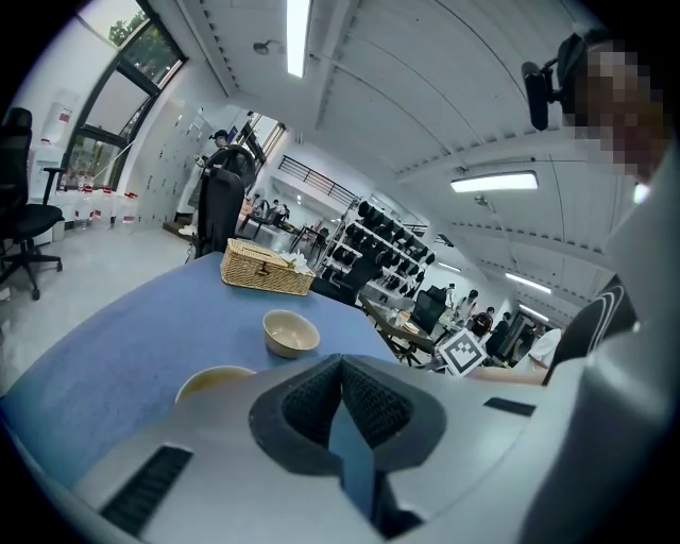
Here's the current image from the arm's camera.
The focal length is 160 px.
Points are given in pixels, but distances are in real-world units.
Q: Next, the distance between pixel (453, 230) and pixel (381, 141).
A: 2706 mm
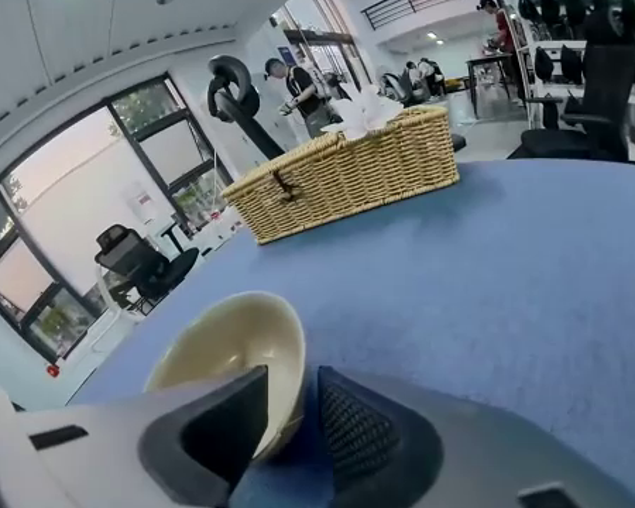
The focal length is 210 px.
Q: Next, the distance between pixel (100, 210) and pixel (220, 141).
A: 1813 mm
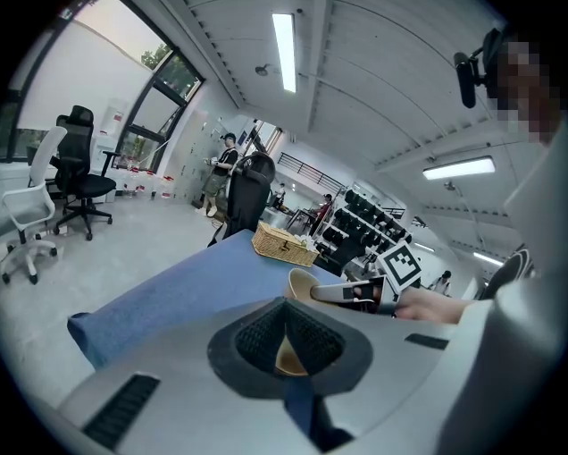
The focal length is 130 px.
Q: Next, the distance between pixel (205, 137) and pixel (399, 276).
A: 3212 mm
